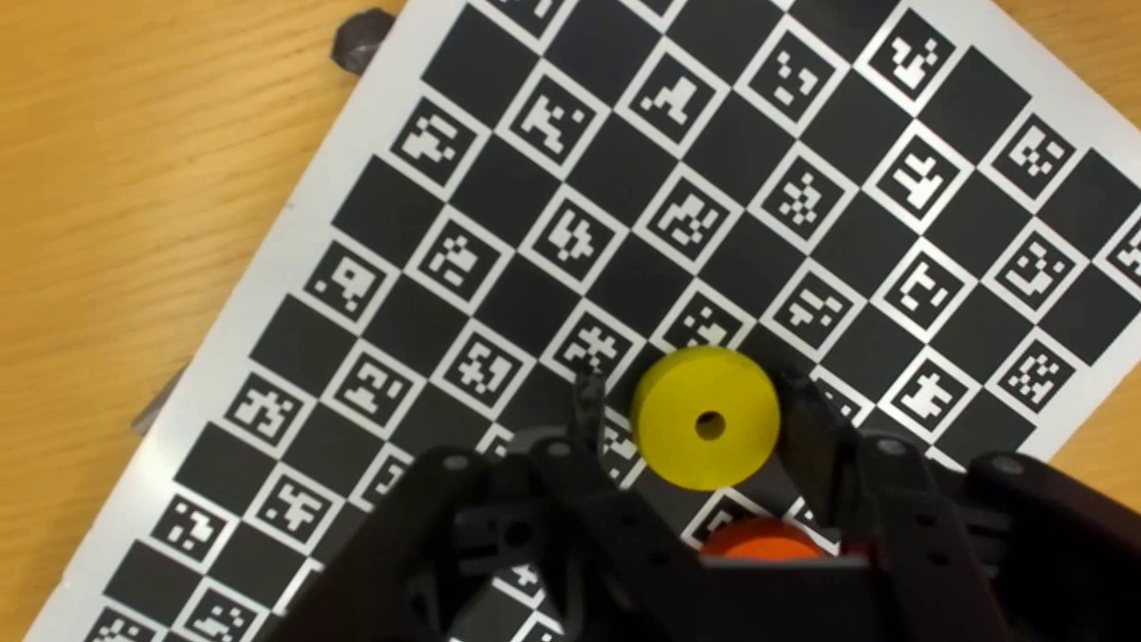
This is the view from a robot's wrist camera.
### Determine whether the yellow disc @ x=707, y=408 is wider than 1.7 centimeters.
Yes.

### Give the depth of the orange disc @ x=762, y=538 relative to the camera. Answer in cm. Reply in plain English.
The orange disc @ x=762, y=538 has a depth from the camera of 16.8 centimeters.

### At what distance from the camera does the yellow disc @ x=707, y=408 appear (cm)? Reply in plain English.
The estimated depth of the yellow disc @ x=707, y=408 from the camera is 15.5 centimeters.

